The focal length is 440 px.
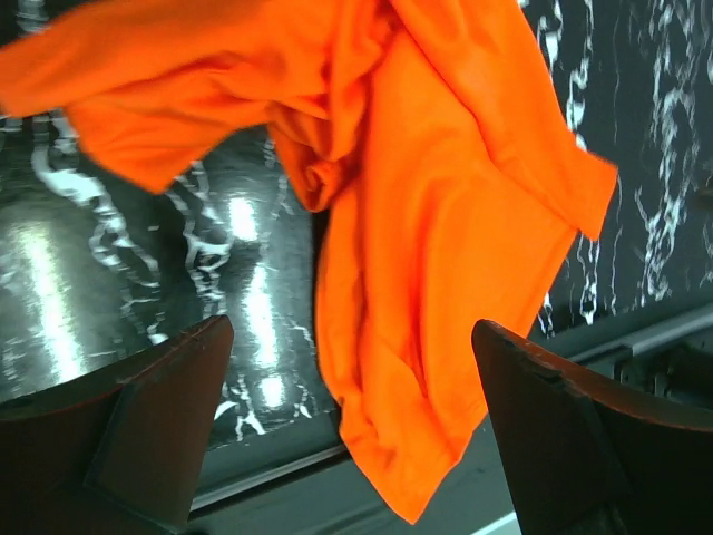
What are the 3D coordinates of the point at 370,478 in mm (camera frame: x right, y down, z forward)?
(9, 157, 328)

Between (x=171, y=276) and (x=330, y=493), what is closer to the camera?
(x=171, y=276)

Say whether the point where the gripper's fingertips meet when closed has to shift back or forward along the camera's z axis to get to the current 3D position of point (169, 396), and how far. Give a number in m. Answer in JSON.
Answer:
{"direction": "back", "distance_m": 0.048}

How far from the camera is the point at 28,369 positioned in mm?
233

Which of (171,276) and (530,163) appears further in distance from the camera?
(530,163)

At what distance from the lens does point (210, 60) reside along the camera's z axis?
0.690ft

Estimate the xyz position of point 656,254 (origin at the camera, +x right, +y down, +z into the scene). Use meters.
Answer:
(0.322, -0.018, 0.463)

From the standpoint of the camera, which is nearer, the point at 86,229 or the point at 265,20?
the point at 265,20

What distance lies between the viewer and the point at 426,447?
0.338m

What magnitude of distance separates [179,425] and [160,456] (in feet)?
0.036

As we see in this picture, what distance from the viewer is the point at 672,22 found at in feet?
1.376

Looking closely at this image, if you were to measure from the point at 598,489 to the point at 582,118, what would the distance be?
15.36 inches

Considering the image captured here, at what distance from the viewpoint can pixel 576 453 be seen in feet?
0.270

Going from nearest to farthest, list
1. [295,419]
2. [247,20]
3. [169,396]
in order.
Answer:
[169,396]
[247,20]
[295,419]

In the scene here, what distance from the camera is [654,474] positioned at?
0.061 m

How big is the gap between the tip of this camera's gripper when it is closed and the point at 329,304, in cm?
14.5

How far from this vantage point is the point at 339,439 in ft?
1.080

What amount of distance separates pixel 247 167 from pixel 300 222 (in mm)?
48

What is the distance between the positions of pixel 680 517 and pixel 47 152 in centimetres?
28.0

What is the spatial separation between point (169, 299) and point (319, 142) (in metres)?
0.129

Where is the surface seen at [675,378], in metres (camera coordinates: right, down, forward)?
(0.347, 0.117, 0.469)

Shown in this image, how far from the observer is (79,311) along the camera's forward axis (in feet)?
0.785

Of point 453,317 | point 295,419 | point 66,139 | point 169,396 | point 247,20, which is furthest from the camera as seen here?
point 453,317

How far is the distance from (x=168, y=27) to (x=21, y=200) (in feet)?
0.383

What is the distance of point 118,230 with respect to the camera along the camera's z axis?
0.242 m

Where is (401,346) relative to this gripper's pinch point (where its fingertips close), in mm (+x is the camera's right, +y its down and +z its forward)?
(33, 34, 164)

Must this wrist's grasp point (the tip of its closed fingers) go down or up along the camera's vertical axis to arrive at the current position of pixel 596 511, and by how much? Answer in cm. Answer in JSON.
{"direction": "down", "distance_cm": 2.3}
